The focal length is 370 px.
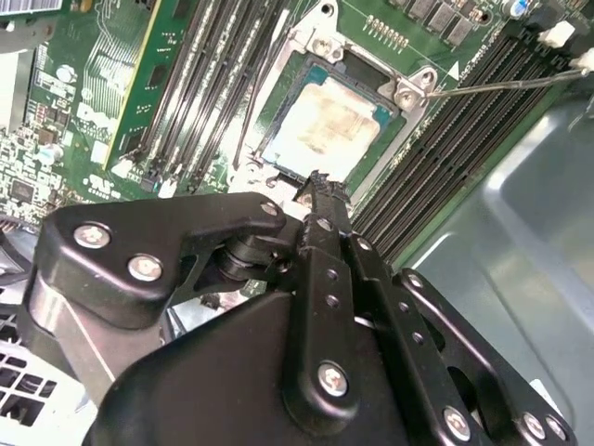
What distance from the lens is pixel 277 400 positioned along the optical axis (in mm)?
61

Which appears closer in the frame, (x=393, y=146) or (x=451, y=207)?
(x=393, y=146)

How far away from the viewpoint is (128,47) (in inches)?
6.51

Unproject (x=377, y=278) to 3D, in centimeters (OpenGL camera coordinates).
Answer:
(2.4, -1.7, -10.7)

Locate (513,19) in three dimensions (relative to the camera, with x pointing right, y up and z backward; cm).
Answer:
(9.4, 8.7, -15.6)

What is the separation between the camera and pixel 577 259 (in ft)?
0.466

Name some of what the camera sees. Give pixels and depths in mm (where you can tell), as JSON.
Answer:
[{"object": "thin wire lever", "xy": [506, 84]}, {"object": "cpu", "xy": [325, 130], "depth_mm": 179}]

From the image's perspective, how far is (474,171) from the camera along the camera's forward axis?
198 millimetres

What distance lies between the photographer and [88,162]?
0.196 metres

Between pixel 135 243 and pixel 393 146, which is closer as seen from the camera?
pixel 135 243

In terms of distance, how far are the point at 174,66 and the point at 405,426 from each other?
16.4cm

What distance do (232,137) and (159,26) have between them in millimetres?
64

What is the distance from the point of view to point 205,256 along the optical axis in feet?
0.323

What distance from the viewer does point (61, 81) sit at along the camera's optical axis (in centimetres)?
17.3

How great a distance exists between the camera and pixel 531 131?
0.187 m

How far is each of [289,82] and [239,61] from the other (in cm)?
2.4

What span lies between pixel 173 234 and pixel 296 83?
0.115 m

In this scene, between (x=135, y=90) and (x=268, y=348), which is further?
(x=135, y=90)
